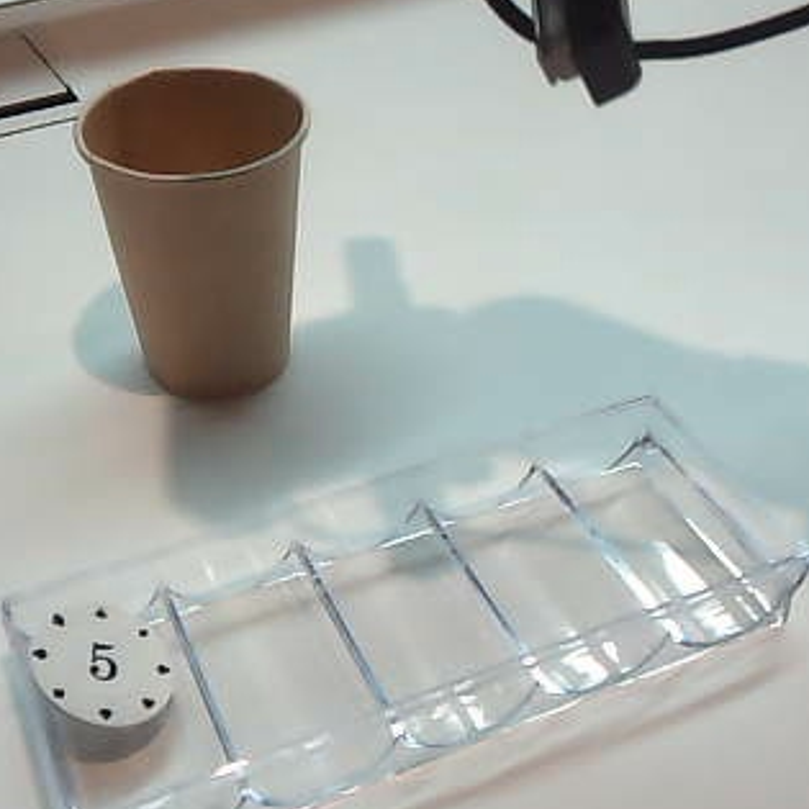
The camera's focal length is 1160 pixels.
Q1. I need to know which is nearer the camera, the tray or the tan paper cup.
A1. The tray, it seems.

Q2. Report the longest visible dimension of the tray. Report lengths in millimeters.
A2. Best guess, 222 millimeters.

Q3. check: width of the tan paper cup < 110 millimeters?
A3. Yes

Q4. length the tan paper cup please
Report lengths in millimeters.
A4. 111 millimeters end to end.

